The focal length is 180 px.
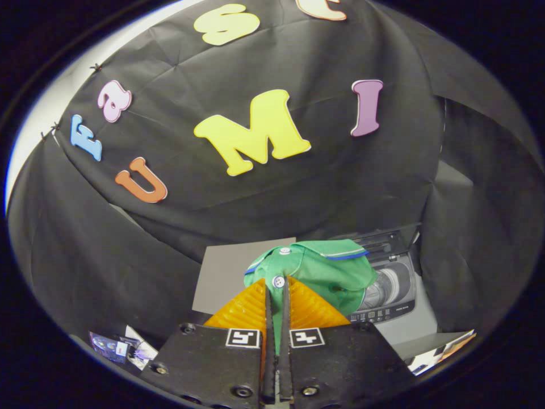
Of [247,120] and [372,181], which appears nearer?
[247,120]

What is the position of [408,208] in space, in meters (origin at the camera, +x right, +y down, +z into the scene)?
(0.797, 0.022, 0.857)

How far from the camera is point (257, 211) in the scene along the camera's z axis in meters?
1.018

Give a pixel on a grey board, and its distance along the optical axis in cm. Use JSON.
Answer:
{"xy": [222, 272], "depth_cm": 59.2}

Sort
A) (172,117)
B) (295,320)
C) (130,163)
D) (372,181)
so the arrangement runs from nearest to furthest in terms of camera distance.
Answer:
(295,320)
(172,117)
(130,163)
(372,181)

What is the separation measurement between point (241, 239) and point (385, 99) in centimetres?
127.9

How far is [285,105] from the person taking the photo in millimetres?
518

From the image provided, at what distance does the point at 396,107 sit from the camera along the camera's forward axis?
1.550ft

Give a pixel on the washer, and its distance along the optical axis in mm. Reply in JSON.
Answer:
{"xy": [393, 289], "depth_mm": 529}

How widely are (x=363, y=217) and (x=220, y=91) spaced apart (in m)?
1.154

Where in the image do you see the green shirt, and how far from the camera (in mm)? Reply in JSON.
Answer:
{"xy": [327, 271], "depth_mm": 129}

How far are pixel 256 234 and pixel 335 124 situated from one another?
95.4 cm

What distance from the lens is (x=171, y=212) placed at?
3.277ft

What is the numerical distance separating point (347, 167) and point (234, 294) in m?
0.749

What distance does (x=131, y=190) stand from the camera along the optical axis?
0.820 m

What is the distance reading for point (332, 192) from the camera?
0.916 meters

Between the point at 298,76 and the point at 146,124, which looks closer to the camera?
the point at 298,76

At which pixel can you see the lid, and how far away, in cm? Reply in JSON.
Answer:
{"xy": [388, 241], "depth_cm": 49.7}

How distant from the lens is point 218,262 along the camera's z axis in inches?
24.78

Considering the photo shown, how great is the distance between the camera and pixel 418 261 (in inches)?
34.74

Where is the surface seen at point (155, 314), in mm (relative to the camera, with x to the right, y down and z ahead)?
(-924, 974, 923)
